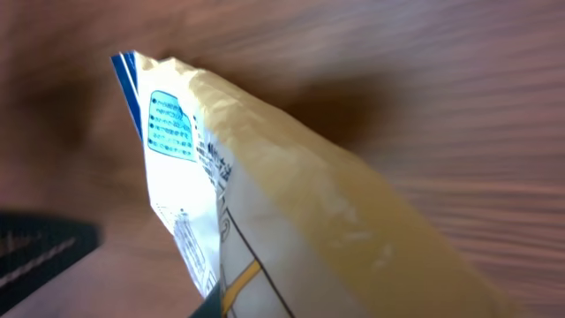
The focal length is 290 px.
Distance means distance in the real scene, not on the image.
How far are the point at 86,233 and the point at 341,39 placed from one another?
184 millimetres

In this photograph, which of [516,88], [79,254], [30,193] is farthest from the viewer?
[30,193]

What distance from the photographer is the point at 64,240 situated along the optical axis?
6.14 inches

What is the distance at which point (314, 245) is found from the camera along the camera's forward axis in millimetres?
61

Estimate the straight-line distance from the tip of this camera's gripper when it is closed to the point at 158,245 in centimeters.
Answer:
18.5

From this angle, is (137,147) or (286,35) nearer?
(286,35)

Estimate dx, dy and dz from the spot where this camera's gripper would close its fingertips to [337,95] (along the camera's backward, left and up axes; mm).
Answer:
(-72, -34, 71)

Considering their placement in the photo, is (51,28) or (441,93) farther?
(51,28)

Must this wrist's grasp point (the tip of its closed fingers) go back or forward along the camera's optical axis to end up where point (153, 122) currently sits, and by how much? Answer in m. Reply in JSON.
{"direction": "forward", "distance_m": 0.067}

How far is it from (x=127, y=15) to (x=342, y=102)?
0.155 m

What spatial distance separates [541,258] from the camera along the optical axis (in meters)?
0.159

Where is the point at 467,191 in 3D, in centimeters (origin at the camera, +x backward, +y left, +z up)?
(-16.1, -10.6, -1.9)

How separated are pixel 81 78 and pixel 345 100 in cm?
19.9

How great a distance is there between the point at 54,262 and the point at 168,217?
2.43 inches

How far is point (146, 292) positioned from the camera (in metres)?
0.265

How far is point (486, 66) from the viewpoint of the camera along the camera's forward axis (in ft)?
0.465

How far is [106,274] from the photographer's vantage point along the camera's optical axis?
0.901ft

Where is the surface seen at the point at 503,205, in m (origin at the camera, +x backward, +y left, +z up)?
(-0.157, -0.124, -0.026)

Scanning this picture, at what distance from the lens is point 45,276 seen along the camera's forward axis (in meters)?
0.146

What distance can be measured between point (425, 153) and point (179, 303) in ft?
0.782

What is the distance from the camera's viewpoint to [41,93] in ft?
0.766

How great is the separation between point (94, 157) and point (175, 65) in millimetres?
132

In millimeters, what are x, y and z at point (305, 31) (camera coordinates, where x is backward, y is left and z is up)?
(-162, -15, 72)

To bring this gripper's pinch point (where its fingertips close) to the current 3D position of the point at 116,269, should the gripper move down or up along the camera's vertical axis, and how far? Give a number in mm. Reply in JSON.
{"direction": "down", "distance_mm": 71}

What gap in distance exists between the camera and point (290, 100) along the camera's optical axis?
175mm

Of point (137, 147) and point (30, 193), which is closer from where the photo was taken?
point (137, 147)

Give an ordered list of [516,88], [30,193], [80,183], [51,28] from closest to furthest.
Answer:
1. [516,88]
2. [51,28]
3. [80,183]
4. [30,193]
